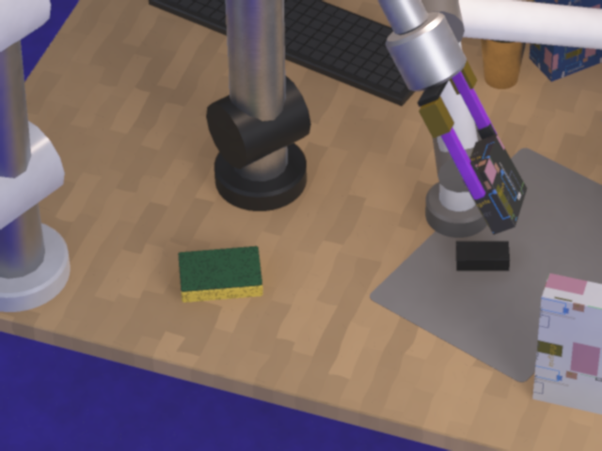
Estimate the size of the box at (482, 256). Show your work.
Physical span ≈ 6.9 cm
Opposite edges: (455, 256), (509, 256)
Apparent span = 509 - 455 = 54 px
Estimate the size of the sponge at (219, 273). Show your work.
Physical span ≈ 10.5 cm
Opposite edges: (179, 277), (261, 270)
Apparent span = √((261 - 179)² + (277 - 270)²) = 82 px
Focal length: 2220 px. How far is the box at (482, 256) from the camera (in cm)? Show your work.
Distance = focal length · physical span / apparent span = 2220 · 6.9 / 54 = 283.7 cm
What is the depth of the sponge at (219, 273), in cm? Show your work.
Distance = focal length · physical span / apparent span = 2220 · 10.5 / 82 = 284.3 cm
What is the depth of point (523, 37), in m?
2.744
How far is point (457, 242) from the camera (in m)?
2.882
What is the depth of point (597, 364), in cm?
264.1
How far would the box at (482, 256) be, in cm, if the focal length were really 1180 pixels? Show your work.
Distance = focal length · physical span / apparent span = 1180 · 6.9 / 54 = 150.8 cm
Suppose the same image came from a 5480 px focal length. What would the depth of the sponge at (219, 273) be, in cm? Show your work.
Distance = focal length · physical span / apparent span = 5480 · 10.5 / 82 = 701.7 cm
